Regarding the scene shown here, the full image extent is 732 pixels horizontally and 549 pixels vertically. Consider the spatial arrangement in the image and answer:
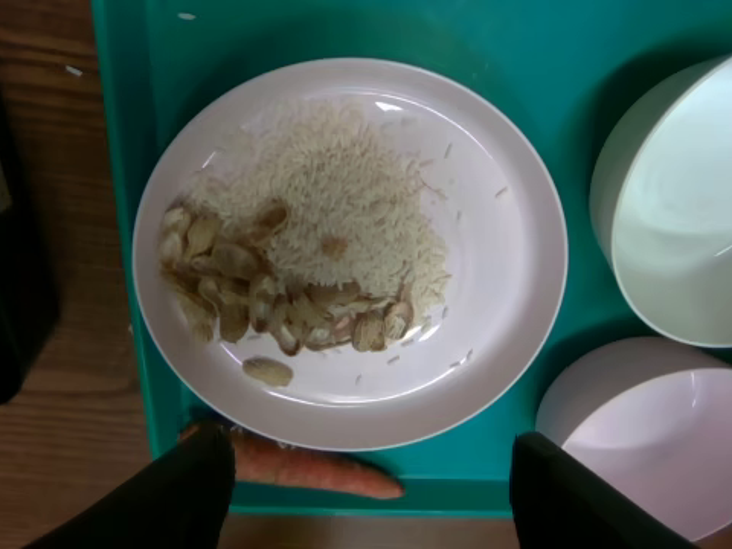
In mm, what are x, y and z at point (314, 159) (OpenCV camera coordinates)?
(-21, -47, 204)

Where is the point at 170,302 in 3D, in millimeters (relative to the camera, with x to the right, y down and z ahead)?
(-89, 13, 226)

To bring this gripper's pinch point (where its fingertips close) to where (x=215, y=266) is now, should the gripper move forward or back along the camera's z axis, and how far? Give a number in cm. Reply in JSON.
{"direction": "forward", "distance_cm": 11.7}

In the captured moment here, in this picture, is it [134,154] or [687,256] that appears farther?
[687,256]

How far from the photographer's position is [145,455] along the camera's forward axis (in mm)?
282

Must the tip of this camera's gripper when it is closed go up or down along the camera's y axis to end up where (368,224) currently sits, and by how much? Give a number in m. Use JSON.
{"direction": "up", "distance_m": 0.055}

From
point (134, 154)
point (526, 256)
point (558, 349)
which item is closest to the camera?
point (134, 154)

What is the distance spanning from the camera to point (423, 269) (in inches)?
8.88

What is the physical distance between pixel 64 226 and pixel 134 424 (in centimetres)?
11.6

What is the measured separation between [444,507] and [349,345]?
127mm

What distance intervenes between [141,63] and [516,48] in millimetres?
147

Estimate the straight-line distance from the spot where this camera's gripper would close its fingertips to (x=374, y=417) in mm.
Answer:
172

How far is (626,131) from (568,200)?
3.8 cm

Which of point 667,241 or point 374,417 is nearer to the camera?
point 667,241

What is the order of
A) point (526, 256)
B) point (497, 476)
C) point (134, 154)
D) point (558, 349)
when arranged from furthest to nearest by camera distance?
point (497, 476) > point (558, 349) > point (526, 256) > point (134, 154)

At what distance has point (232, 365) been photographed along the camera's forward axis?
0.817ft

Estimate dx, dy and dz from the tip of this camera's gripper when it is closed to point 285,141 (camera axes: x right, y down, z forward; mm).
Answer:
(-33, -88, 107)

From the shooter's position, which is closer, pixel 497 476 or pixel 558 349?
pixel 558 349

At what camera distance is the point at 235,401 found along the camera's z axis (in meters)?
0.248

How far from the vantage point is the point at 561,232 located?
0.679ft

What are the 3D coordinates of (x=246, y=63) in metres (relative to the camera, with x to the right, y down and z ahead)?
(-0.047, -0.083, 0.195)

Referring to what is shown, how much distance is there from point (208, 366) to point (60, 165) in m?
0.110

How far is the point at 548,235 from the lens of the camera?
213 millimetres

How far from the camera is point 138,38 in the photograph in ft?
0.615

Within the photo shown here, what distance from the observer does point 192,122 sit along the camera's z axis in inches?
7.22

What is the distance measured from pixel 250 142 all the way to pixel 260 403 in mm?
131

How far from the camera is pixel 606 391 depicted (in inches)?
8.96
